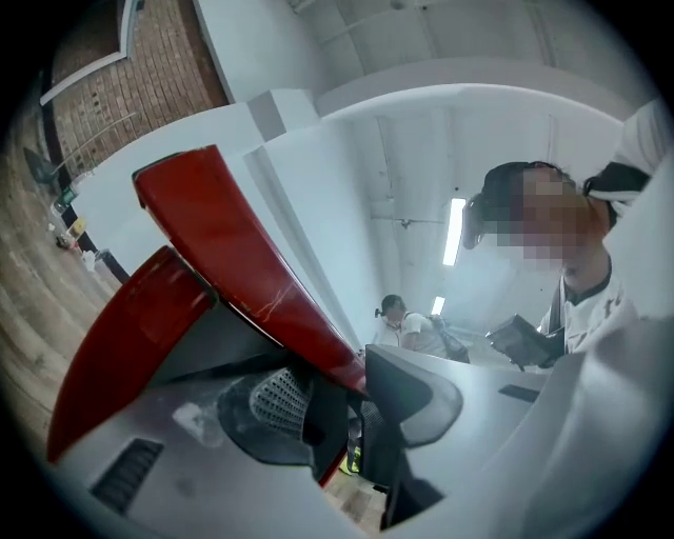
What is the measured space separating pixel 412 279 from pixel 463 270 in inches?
49.04

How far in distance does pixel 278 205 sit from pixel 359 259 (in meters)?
1.70

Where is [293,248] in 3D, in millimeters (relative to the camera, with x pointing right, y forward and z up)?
(-529, 1761, 222)

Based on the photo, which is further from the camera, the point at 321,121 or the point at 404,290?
the point at 404,290

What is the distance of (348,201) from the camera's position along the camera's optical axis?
221.8 centimetres

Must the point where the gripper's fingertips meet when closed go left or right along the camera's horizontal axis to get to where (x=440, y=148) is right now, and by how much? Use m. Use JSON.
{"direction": "right", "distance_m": 1.401}

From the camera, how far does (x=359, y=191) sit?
2.43 m

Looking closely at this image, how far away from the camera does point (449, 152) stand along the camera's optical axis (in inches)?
66.72

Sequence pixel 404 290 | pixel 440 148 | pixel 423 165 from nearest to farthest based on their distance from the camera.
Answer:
pixel 440 148
pixel 423 165
pixel 404 290

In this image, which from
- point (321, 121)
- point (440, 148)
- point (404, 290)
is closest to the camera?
point (321, 121)

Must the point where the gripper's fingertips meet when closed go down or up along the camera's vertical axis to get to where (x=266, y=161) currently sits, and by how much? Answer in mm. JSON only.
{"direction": "up", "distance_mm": 1005}

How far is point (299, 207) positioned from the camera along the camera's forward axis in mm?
1549

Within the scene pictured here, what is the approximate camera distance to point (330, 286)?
88.31 inches

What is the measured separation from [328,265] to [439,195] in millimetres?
2072

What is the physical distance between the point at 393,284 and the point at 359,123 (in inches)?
139.83

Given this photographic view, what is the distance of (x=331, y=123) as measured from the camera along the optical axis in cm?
159.4

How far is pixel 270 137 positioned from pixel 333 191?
1014 millimetres

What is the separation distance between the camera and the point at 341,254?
91.19 inches

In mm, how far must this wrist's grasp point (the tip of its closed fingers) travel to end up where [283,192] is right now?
1577

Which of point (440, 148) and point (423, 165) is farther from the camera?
point (423, 165)

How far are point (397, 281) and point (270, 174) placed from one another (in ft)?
11.71

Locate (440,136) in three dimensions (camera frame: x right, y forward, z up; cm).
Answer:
(137.5, 157.9, 180.8)

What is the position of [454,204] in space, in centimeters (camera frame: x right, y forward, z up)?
(153.4, 178.4, 85.6)

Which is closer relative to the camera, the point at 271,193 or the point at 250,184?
the point at 250,184

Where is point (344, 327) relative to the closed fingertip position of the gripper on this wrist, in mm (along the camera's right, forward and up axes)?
(92, 2932, -1129)

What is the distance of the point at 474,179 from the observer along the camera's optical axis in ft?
5.85

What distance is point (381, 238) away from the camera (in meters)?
3.25
